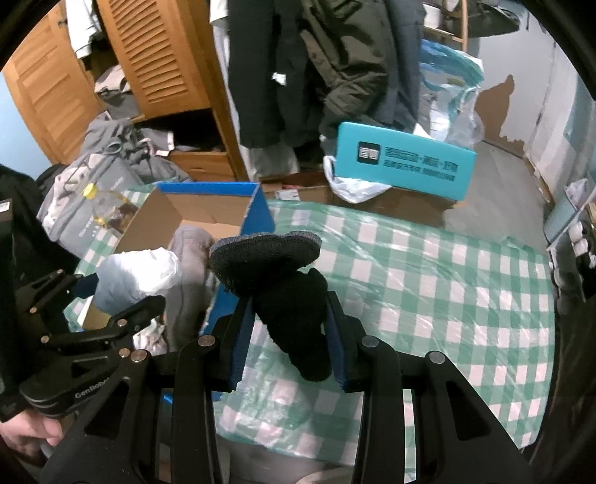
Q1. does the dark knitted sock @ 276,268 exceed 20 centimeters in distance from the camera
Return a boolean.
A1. false

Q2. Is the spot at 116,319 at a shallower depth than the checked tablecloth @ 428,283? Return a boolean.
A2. true

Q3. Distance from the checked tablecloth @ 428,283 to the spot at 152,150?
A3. About 115.4 centimeters apart.

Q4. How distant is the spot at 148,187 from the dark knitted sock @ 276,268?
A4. ~65.6 centimeters

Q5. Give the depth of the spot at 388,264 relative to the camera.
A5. I'd say 34.9 centimeters.

